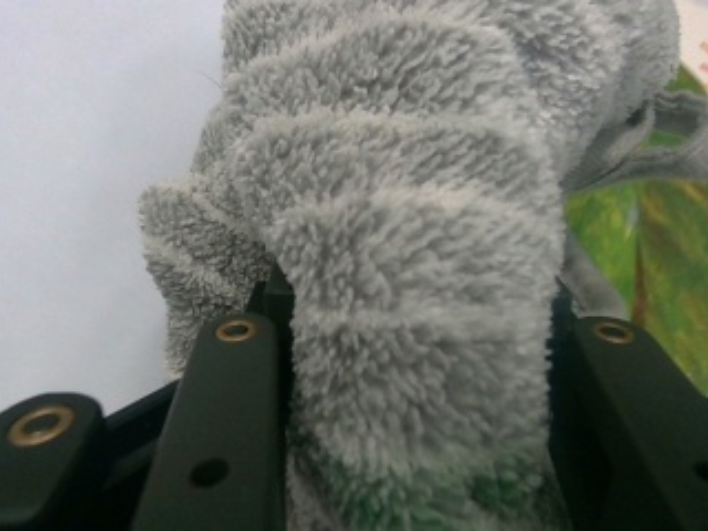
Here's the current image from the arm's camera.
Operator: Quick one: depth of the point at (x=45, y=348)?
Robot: Depth: 13.3 cm.
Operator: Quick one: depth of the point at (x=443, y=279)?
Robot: Depth: 6.4 cm.
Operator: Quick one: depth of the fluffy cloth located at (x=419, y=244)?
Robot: Depth: 6.5 cm.
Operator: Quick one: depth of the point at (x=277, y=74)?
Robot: Depth: 7.9 cm.
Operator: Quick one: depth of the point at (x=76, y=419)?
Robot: Depth: 6.1 cm.
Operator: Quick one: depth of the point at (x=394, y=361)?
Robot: Depth: 6.4 cm.
